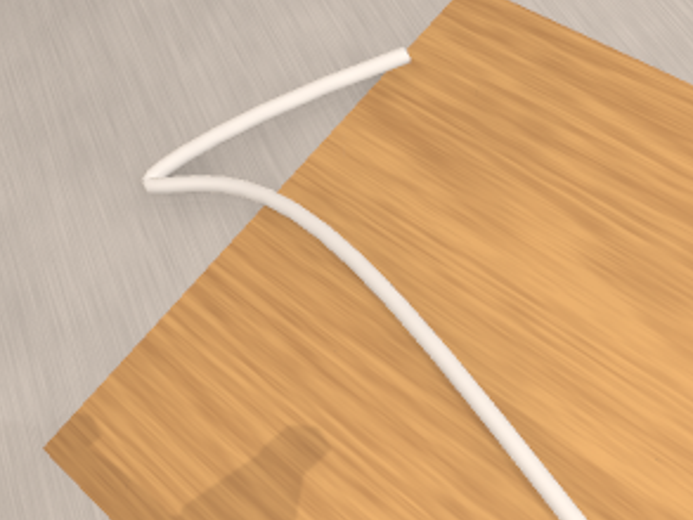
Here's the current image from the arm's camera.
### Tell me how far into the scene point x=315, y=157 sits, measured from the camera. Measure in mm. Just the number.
379

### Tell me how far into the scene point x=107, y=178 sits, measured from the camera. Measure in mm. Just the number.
422

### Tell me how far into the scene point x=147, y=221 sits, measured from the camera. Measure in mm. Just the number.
399

